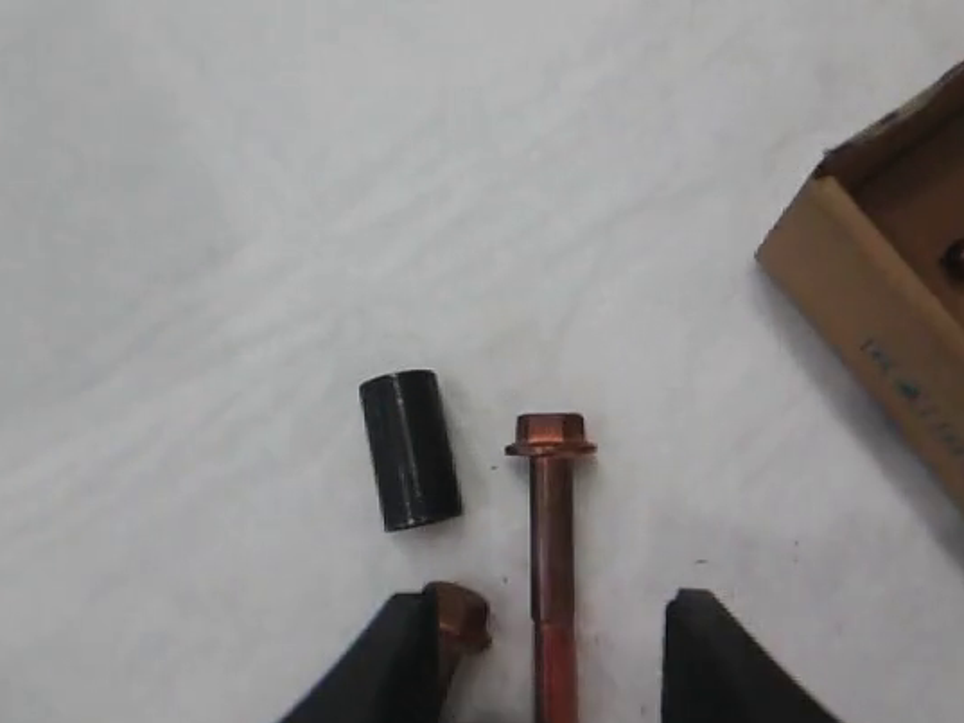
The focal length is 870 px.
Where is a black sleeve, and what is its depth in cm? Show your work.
Position in the image: (408, 449)
Edge pixels: (396, 374), (425, 524)
Size in pixels = sqrt((425 - 396)^2 + (524 - 374)^2) = 153 px
Actual size: about 3.4 cm
Distance = focal length * actual size / size in pixels = 870 * 3.4 / 153 = 19.3 cm
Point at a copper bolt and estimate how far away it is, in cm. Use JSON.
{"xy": [548, 574], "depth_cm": 19.3}
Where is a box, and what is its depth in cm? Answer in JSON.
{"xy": [918, 386], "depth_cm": 17.1}
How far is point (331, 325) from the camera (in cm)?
21.0
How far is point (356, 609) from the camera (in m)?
0.20
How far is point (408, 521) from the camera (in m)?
0.19
